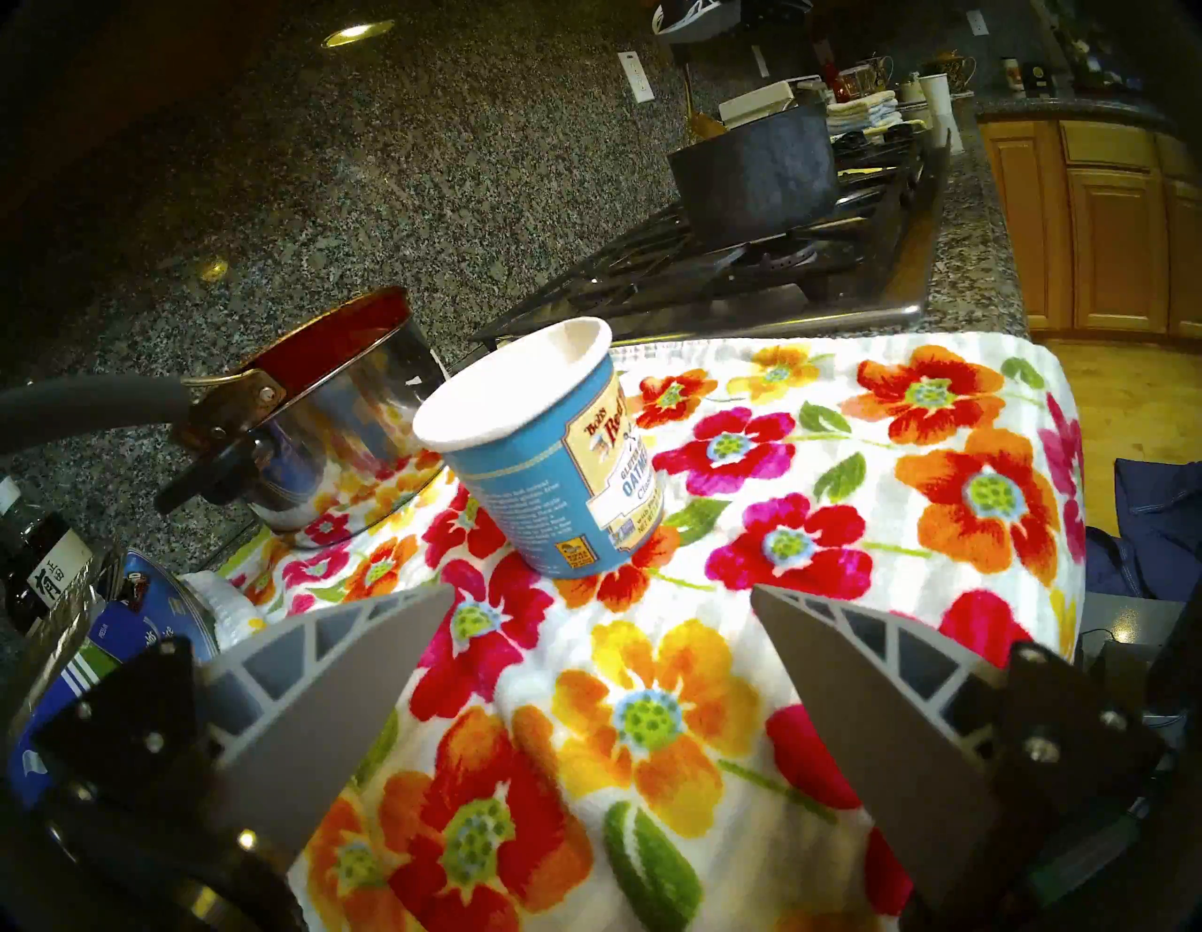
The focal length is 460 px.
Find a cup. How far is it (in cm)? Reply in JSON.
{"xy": [532, 428], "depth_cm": 14.6}
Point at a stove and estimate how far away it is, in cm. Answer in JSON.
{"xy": [849, 270], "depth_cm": 27.6}
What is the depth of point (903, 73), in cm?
141.6
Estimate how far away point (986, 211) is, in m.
0.339
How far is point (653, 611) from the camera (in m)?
0.161
